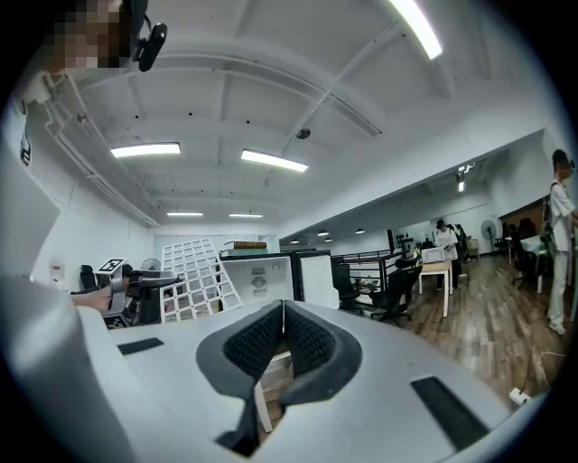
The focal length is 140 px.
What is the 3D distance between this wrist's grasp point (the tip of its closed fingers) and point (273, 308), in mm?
13

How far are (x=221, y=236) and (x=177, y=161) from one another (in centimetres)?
325.0

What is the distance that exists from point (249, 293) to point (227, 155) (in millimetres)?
3263

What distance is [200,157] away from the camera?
2729 millimetres

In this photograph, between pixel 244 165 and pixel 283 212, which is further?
pixel 283 212

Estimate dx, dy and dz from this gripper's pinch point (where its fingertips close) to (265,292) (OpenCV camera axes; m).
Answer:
(-0.134, 0.349, 0.746)

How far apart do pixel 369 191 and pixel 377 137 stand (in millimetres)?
1191

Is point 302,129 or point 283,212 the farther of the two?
point 283,212

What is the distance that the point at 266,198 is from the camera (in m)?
5.395

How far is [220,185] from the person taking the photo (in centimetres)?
406.2

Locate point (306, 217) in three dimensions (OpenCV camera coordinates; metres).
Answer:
(0.661, -0.484, 4.605)

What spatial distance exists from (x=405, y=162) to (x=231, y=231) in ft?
19.252

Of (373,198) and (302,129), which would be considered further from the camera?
(373,198)

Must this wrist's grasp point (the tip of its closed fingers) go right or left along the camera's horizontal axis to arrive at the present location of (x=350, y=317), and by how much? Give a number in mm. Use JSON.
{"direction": "right", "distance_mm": 48}

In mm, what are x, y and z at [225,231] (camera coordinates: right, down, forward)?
(-2536, 12, 5307)

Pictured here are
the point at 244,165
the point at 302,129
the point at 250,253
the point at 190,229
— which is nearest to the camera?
the point at 250,253

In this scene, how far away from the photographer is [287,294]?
2.838ft

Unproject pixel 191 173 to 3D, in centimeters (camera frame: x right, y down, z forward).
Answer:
(-265.3, -162.9, 317.8)

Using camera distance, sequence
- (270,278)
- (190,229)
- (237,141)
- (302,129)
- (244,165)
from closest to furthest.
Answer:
(270,278)
(302,129)
(237,141)
(244,165)
(190,229)

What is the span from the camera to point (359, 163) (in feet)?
8.855

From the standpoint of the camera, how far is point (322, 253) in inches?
34.07

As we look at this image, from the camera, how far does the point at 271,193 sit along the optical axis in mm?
4916

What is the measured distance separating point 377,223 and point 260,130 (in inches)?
154.09

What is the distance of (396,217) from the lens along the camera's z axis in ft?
10.395

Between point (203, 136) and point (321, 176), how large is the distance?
312.2cm

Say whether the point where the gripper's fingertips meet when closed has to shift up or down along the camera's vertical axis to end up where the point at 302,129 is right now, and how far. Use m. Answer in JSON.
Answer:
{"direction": "up", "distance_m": 1.459}

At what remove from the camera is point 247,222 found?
5.749m
